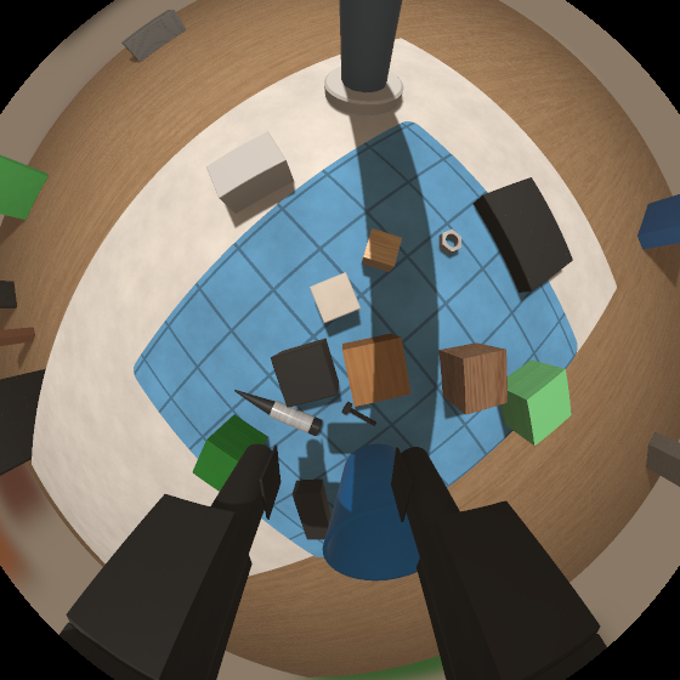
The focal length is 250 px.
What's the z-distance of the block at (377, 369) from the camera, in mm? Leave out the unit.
180
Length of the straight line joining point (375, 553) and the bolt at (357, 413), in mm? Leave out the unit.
129
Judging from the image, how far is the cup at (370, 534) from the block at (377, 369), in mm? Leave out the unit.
152
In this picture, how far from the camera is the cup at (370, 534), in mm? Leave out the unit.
178
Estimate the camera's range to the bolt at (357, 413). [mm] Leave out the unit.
220
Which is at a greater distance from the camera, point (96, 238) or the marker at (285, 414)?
point (96, 238)
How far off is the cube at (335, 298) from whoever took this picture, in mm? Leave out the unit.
189
